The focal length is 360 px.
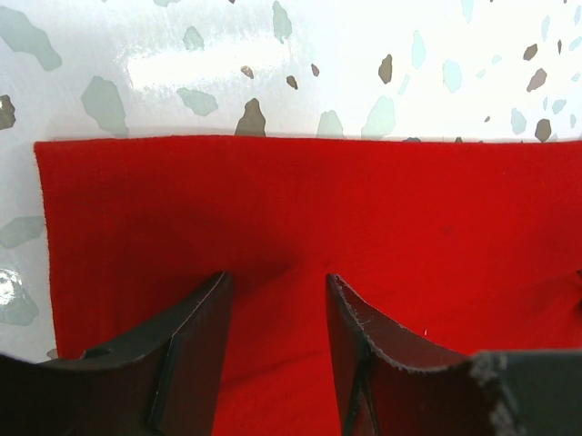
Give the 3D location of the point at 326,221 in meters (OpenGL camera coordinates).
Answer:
(0.014, 0.000, -0.165)

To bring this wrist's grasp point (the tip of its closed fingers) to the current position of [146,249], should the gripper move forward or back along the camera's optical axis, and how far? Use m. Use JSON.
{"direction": "back", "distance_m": 0.020}

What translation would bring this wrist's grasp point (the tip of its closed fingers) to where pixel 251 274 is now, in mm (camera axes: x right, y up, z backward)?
(-12, 1, -6)

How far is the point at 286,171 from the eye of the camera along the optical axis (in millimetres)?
150

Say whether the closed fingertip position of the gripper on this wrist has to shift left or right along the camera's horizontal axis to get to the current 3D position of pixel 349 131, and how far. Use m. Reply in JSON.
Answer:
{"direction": "right", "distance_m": 0.032}

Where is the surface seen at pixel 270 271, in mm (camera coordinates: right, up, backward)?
(-12, -22, -158)

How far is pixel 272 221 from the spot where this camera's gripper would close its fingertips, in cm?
2.4

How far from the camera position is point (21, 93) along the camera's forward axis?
0.102m

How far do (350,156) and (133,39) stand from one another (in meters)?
0.098

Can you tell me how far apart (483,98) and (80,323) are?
8.95 inches

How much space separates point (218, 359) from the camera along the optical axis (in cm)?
11.8

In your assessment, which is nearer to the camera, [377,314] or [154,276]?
[377,314]

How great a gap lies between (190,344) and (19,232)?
72 mm

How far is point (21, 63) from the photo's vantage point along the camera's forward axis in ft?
0.329

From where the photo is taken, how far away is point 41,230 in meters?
0.114

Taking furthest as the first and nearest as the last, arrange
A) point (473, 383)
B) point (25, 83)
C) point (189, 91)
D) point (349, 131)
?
point (349, 131)
point (189, 91)
point (25, 83)
point (473, 383)

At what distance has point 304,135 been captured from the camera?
0.152 m

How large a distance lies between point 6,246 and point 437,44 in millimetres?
199

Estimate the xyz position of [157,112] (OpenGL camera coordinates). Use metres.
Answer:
(-0.048, 0.037, -0.121)

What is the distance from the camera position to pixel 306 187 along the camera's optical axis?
0.512ft

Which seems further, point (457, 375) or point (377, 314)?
point (377, 314)

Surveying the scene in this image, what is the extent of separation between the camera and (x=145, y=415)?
0.061 m

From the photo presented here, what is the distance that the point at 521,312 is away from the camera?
0.286 meters

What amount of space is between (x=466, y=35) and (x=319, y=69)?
0.303ft

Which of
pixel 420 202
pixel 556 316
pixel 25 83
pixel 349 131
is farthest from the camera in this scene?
pixel 556 316

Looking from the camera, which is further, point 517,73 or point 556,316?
point 556,316

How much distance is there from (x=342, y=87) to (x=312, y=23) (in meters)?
0.029
